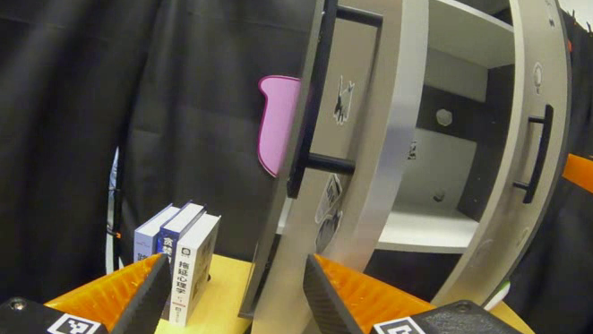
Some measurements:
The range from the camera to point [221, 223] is 75.6 centimeters.
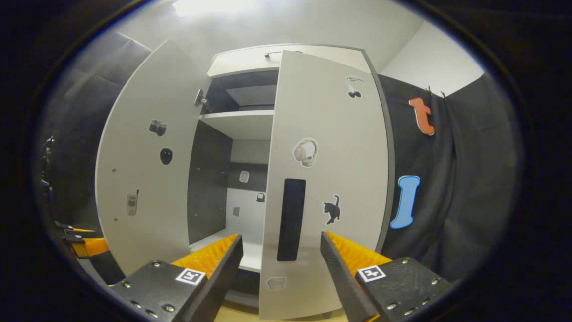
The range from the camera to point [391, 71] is 127.4 centimeters.
